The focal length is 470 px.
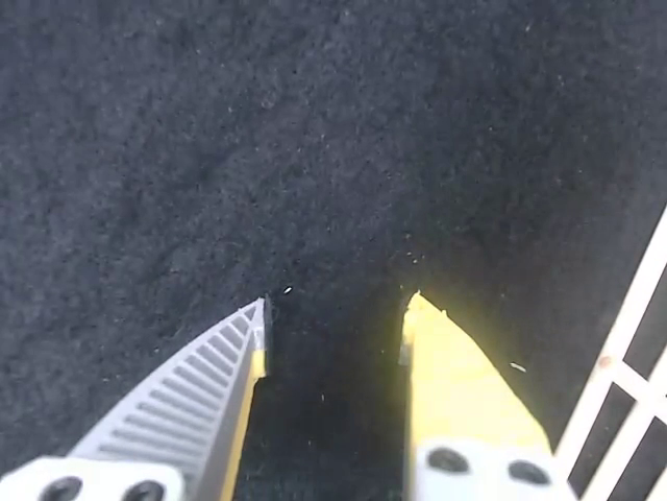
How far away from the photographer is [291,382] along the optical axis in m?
0.125

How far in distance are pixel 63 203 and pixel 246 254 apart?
0.044 m

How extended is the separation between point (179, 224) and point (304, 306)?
0.038 m

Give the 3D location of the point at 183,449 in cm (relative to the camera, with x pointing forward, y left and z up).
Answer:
(7.5, 2.2, -3.2)

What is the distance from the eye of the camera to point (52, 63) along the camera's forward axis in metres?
0.108

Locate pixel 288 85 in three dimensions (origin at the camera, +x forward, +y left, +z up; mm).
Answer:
(116, 8, 39)

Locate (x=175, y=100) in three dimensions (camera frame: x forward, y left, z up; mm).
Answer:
(112, 35, 34)

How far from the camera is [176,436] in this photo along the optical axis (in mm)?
77

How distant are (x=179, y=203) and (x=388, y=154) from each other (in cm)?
5.4

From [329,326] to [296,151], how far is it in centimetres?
4.6

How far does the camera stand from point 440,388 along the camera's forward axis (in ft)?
0.300

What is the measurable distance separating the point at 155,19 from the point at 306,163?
48 millimetres

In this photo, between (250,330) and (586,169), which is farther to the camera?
(586,169)

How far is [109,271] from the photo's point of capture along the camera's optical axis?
0.115 meters

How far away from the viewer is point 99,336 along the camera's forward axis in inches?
4.58

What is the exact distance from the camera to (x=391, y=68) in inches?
4.71

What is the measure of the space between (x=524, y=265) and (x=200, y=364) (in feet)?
0.295

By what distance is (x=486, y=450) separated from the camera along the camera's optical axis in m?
0.077

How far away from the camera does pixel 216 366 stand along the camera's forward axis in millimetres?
95
